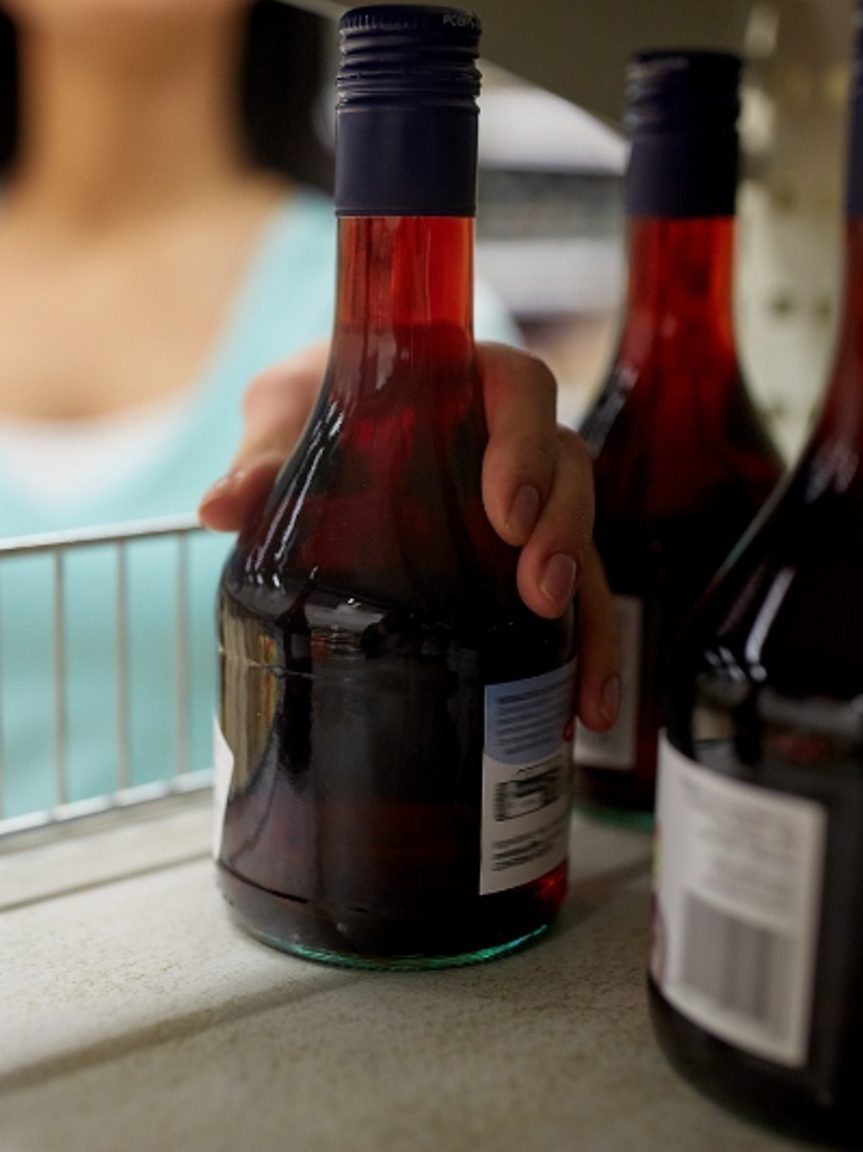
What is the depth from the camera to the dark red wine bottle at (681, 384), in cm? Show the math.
Edge pixels: (653, 52), (643, 817)
True size across the line of sight ≈ 26.9 cm
Size in pixels = √((653 - 643)² + (817 - 52)²) = 765 px
Focal length ≈ 1490 px
Depth = focal length × true size / size in pixels = 1490 × 26.9 / 765 = 52.4 cm
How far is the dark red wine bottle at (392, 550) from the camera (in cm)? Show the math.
Edge pixels: (398, 6), (392, 967)
True size across the line of sight ≈ 26.7 cm
Size in pixels = √((398 - 392)² + (967 - 6)²) = 961 px
Depth = focal length × true size / size in pixels = 1490 × 26.7 / 961 = 41.4 cm
